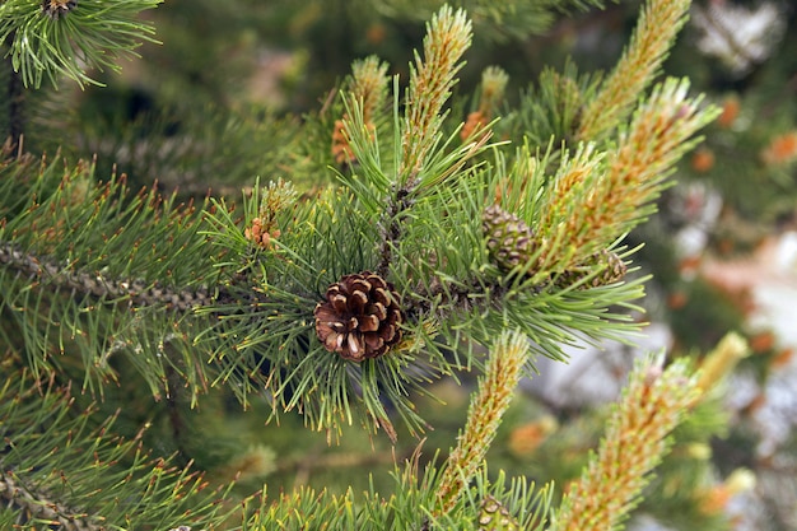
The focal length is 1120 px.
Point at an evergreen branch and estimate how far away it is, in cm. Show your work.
Pixel: (618, 178)
Edges: (541, 262), (691, 99)
Size in pixels = √((691 − 541)² + (262 − 99)²) = 222 px
True size ≈ 10.3 cm
Depth = focal length × true size / size in pixels = 1120 × 10.3 / 222 = 52.0 cm
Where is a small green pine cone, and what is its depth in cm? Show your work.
Pixel: (588, 266)
Edges: (555, 282), (624, 264)
Size in pixels = √((624 − 555)² + (282 − 264)²) = 71 px
True size ≈ 3.6 cm
Depth = focal length × true size / size in pixels = 1120 × 3.6 / 71 = 56.8 cm
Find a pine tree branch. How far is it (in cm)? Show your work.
Pixel: (483, 418)
Edges: (438, 516), (520, 334)
Size in pixels = √((520 − 438)² + (516 − 334)²) = 200 px
True size ≈ 10.4 cm
Depth = focal length × true size / size in pixels = 1120 × 10.4 / 200 = 58.2 cm
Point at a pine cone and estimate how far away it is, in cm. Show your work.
Pixel: (359, 317)
Edges: (327, 349), (391, 284)
Size in pixels = √((391 − 327)² + (349 − 284)²) = 91 px
True size ≈ 4.9 cm
Depth = focal length × true size / size in pixels = 1120 × 4.9 / 91 = 60.3 cm
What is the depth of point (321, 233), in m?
0.642
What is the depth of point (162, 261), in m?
0.663
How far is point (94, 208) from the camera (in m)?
0.675
